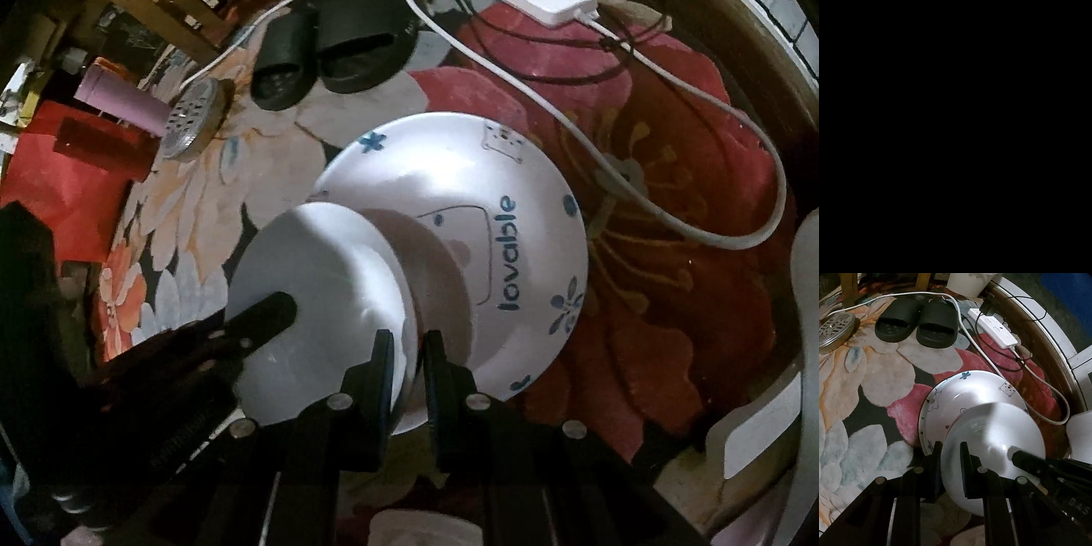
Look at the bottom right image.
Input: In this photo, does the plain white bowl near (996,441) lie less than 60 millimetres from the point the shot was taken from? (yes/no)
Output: No.
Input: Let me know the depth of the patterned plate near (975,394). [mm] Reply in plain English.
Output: That's 218 millimetres.
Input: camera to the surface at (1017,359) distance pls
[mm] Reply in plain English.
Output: Its depth is about 345 millimetres.
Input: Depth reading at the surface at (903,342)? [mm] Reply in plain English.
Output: Looks like 244 millimetres.
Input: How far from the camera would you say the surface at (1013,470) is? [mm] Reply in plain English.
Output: Somewhere near 138 millimetres.
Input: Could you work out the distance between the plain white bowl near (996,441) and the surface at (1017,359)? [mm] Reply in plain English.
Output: Roughly 312 millimetres in a straight line.
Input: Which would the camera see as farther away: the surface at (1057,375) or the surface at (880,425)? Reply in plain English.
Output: I'd go with the surface at (1057,375).
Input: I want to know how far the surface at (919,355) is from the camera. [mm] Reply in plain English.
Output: Looks like 247 millimetres.
